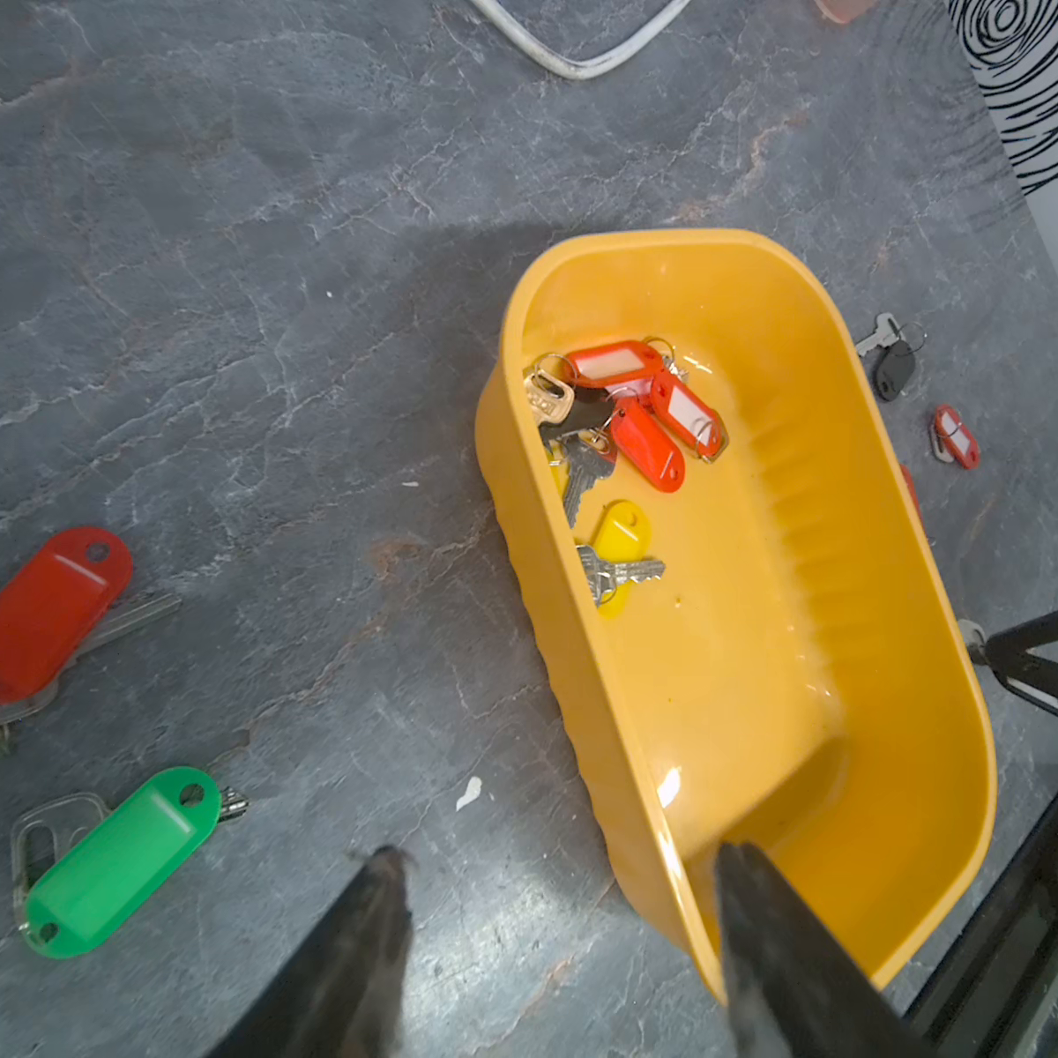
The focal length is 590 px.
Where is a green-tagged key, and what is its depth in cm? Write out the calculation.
Location: (95, 887)
Endpoints: (93, 827), (153, 891)
Size in pixels = √((153 - 93)² + (891 - 827)²) = 88 px
Actual size ≈ 2.2 cm
Distance from the camera = focal length · actual size / size in pixels = 590 · 2.2 / 88 = 14.8 cm
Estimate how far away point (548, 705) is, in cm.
22.6
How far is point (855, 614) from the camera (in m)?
0.27
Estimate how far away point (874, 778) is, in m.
0.26
